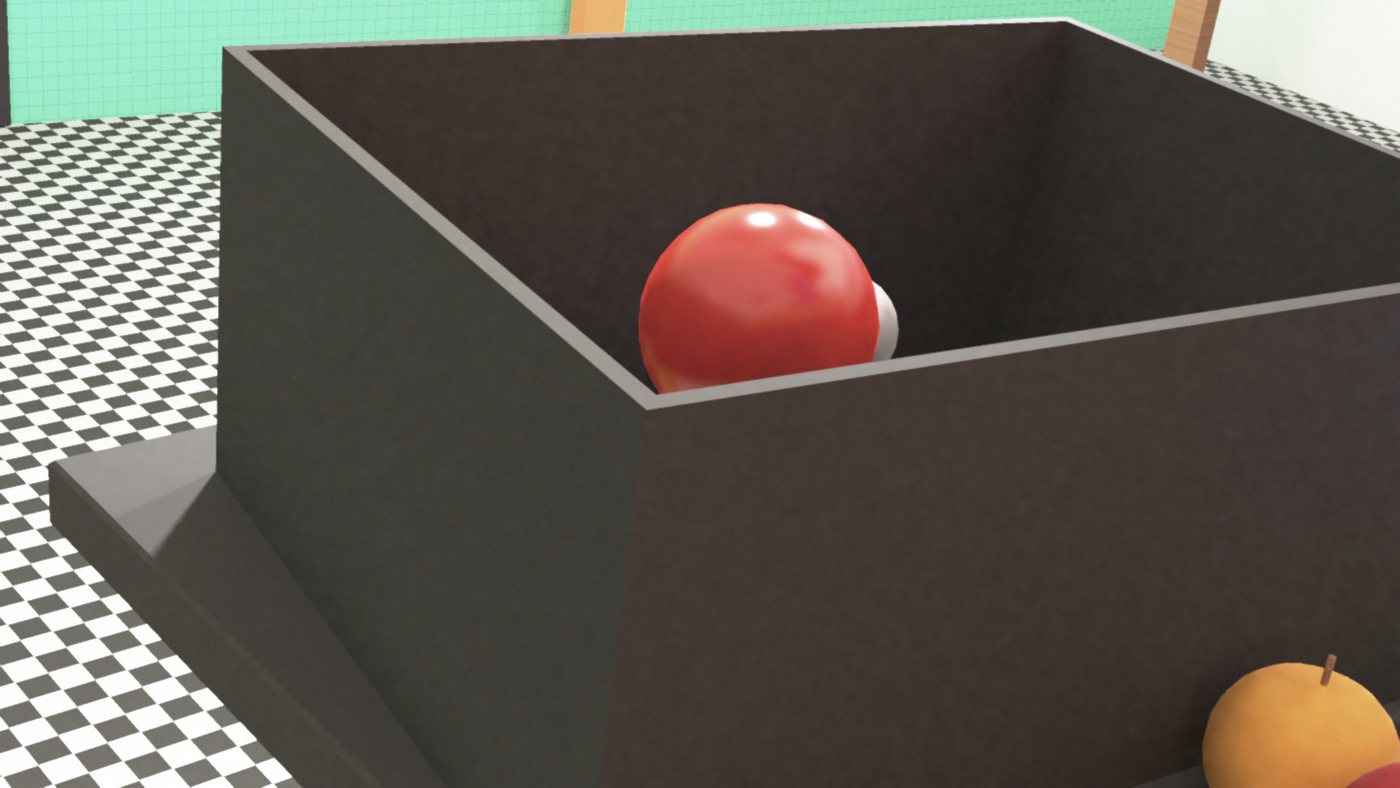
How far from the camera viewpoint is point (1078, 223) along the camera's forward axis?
0.873m

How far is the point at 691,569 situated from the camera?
1.544ft

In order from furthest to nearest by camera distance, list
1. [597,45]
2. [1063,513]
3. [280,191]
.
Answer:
1. [597,45]
2. [280,191]
3. [1063,513]

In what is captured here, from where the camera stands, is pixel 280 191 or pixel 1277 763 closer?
pixel 1277 763

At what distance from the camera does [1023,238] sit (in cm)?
90.7

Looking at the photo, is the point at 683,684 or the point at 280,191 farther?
the point at 280,191

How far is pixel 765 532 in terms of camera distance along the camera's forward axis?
1.571 ft

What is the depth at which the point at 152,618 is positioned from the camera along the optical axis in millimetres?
680

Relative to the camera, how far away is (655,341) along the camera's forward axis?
1.981 feet

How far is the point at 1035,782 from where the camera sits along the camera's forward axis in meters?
0.590

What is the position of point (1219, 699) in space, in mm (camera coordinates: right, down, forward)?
(167, 98, 605)

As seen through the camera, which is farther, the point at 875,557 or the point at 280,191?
the point at 280,191

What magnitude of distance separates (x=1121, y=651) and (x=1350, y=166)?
0.859ft

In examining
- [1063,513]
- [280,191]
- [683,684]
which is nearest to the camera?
[683,684]

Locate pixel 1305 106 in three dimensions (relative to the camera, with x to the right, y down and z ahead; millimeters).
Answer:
(1525, -724, 4744)

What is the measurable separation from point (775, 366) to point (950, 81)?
0.298m

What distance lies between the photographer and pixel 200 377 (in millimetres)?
2619

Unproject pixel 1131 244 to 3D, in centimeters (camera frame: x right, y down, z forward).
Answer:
(19.4, -6.7, 84.6)

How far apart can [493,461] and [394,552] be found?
86 millimetres

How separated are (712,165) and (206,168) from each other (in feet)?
9.008

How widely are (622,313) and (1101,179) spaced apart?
232 mm

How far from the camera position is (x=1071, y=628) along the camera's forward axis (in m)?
0.565

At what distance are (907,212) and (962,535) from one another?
363 millimetres
